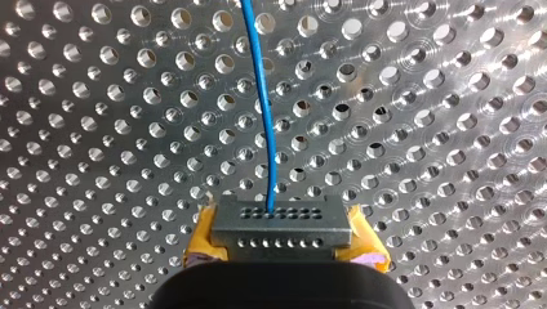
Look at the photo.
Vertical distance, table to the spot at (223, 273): 12.9 centimetres
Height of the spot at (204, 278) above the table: 13.1 centimetres
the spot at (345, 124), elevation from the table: 0.0 centimetres
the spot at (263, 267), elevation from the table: 12.6 centimetres
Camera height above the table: 18.6 centimetres
